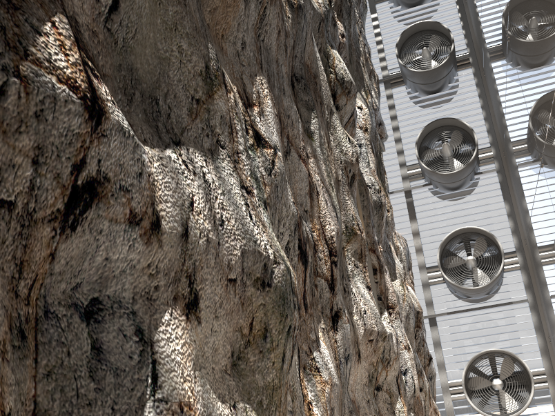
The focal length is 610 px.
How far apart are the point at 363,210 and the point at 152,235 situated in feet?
24.2

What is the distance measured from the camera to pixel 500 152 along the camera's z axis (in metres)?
16.8

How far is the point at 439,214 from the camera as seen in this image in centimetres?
1686

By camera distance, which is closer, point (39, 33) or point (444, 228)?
point (39, 33)

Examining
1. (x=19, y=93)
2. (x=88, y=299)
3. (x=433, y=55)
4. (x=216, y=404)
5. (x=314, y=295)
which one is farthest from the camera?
(x=433, y=55)

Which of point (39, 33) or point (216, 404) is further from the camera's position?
point (216, 404)

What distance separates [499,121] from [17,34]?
1544 cm

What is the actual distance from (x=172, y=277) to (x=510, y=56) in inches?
408

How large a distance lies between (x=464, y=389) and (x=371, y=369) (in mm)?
8268

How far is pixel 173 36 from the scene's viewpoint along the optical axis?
3632 mm

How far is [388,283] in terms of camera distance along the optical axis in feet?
32.9

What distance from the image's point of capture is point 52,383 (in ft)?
6.92

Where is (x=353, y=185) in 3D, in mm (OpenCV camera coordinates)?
(1001, -298, 8010)

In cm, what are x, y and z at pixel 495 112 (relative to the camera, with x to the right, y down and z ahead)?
(586, -257, 1635)

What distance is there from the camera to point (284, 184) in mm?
4930

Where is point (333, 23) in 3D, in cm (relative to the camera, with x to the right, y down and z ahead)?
(95, -314, 1052)

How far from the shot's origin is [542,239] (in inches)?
482

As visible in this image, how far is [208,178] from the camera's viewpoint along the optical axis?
347 cm

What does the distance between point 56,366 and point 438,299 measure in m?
15.3

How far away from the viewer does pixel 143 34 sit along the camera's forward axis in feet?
11.0

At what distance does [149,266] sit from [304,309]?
255cm

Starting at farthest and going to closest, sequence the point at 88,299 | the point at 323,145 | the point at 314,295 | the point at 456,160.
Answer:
the point at 456,160 → the point at 323,145 → the point at 314,295 → the point at 88,299

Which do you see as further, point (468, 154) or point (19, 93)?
point (468, 154)
